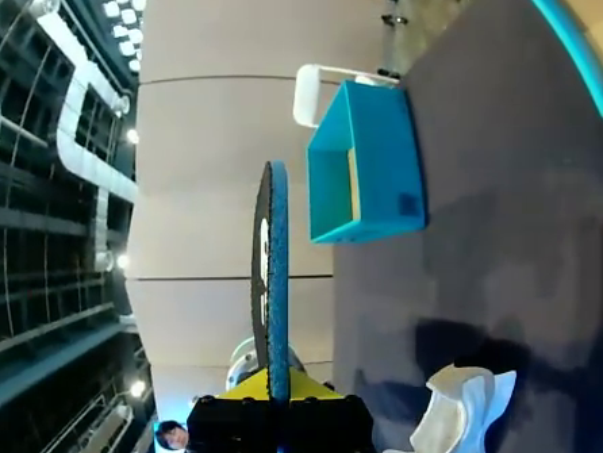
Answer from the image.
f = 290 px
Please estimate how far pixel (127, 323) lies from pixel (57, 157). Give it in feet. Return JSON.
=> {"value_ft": 11.8}
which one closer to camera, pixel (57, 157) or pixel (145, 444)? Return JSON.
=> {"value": "pixel (57, 157)"}
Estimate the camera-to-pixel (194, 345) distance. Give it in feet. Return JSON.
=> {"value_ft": 5.9}
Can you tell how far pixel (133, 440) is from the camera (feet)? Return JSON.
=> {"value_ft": 11.9}
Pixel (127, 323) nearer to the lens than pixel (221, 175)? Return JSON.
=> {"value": false}
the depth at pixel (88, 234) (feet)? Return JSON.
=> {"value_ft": 13.8}
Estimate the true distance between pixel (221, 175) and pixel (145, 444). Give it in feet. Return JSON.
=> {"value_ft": 17.8}
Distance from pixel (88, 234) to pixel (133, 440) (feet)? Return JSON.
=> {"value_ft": 13.6}
